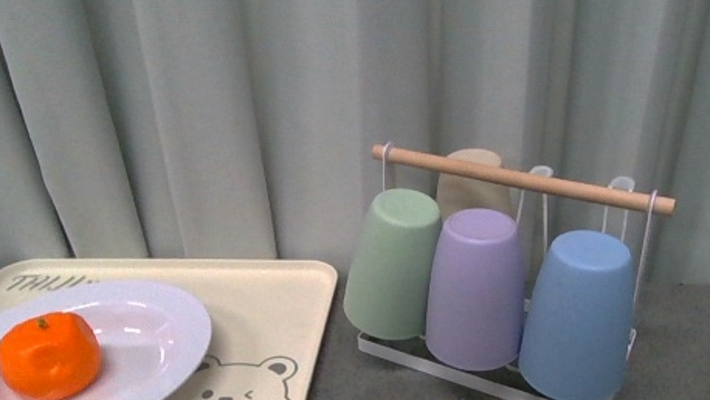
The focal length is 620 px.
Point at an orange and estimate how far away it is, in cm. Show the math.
Location: (48, 357)
Edge pixels: (31, 318), (66, 397)
Span in pixels = sqrt((66 - 31)^2 + (397 - 318)^2) = 86 px
True span ≈ 7.2 cm
Distance from the camera = focal length * true span / span in pixels = 620 * 7.2 / 86 = 51.9 cm
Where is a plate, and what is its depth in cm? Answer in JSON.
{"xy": [152, 326], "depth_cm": 58.8}
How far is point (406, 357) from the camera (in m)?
0.55
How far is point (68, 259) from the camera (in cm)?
70.8
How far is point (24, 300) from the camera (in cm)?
65.7
